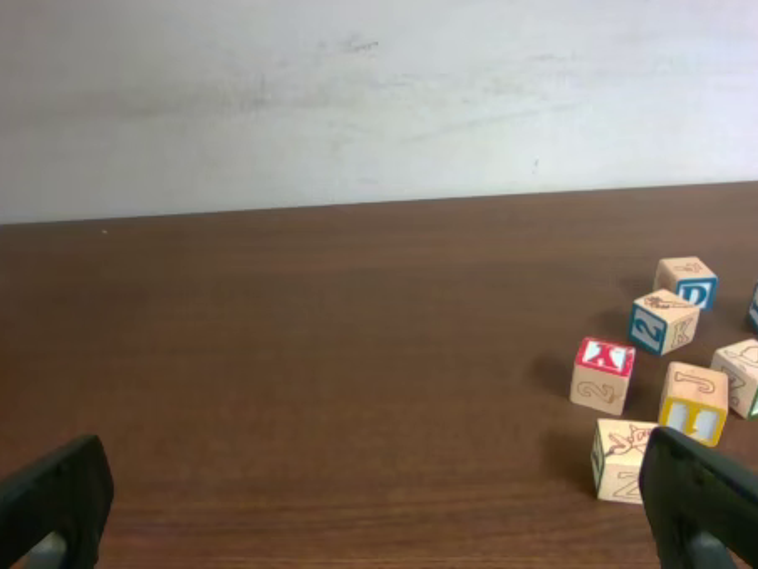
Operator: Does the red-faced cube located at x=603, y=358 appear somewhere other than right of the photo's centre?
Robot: No
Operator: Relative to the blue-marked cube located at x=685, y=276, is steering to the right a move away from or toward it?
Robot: Toward
